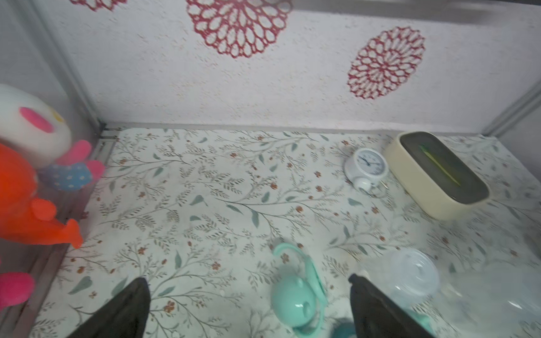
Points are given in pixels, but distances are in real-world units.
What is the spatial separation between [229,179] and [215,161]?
62mm

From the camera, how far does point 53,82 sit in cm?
40.1

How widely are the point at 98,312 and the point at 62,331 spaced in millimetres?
377

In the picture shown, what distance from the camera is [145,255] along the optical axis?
0.361 m

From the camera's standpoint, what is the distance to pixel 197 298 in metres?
0.337

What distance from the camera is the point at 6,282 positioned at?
0.249 m

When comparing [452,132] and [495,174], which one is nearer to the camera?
[495,174]

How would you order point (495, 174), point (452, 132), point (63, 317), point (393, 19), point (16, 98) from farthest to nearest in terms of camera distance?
point (452, 132) > point (495, 174) > point (393, 19) > point (63, 317) > point (16, 98)

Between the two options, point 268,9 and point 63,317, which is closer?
point 63,317

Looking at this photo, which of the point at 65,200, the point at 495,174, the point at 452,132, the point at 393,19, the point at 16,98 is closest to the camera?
the point at 16,98

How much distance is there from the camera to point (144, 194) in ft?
1.397

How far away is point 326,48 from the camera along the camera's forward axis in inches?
18.83

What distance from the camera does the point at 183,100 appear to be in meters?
0.531

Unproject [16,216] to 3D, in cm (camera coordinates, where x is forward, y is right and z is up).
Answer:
(26.3, -35.0, -6.2)

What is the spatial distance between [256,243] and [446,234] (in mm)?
398

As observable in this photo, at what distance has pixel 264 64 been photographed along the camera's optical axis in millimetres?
486

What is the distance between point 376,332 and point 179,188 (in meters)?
0.436

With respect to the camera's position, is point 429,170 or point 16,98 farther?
point 429,170

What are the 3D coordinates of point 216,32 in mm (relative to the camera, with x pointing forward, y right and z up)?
(425, -112, 263)

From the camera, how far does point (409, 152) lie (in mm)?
508

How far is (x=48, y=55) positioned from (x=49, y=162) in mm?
235

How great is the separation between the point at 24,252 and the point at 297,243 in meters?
0.454

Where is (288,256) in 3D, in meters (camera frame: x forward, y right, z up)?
(0.397, 0.031, -0.153)
